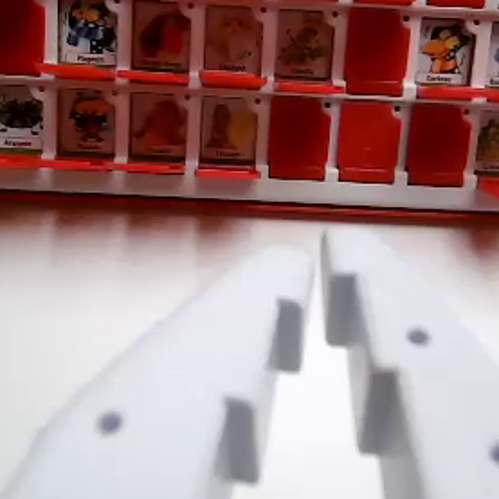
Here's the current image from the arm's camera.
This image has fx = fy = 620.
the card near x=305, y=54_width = 0.9 inches.
